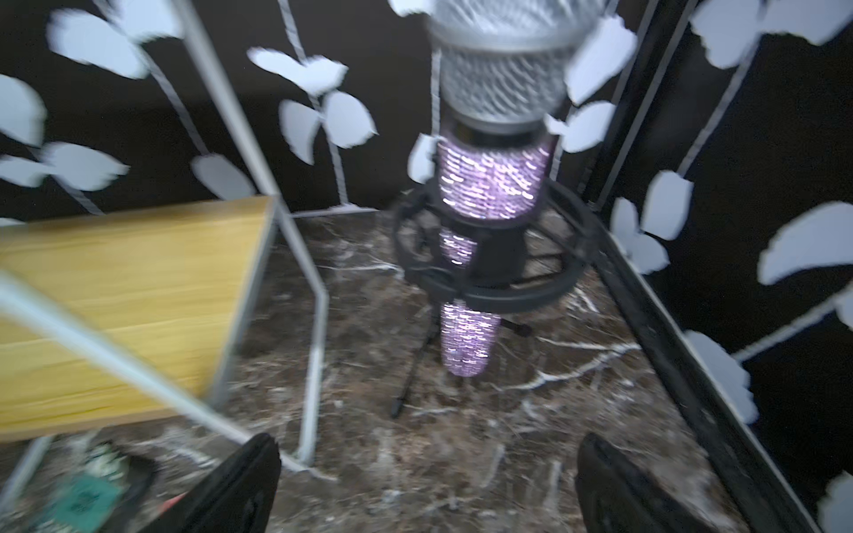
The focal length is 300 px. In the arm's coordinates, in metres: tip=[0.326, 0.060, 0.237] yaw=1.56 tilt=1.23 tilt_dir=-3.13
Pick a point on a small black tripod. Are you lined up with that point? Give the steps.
Small black tripod: at (522, 330)
Going straight down, the gripper lands at: (435, 531)
Error right in the image ~ 0.114 m
Error up in the image ~ 0.185 m
Image right, in the arm's axes = (cos(yaw), sin(yaw)) = (cos(1.56), sin(1.56)) = (0.011, 1.000)
Image up, in the arm's axes = (-sin(yaw), cos(yaw)) = (-1.000, 0.011)
Move = error right * image right + error up * image up = 0.114 * (0.011, 1.000) + 0.185 * (-1.000, 0.011) = (-0.184, 0.116) m
Goal = tip + move = (0.326, 0.060) + (-0.184, 0.116) = (0.142, 0.176) m
Distance to move = sqrt((-0.184)**2 + 0.116**2) = 0.218 m
Lined up (within 0.02 m)? 0.218 >= 0.02, so no
